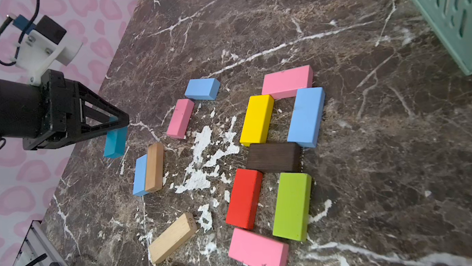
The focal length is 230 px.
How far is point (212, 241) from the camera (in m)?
0.28
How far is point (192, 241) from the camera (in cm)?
30.3
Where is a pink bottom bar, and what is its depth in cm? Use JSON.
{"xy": [258, 253], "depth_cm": 23.2}
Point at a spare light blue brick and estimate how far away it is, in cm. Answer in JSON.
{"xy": [140, 175], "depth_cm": 38.1}
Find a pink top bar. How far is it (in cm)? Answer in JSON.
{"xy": [286, 80], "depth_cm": 28.0}
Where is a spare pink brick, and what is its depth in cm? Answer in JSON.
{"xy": [180, 118], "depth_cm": 37.4}
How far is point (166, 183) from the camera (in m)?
0.36
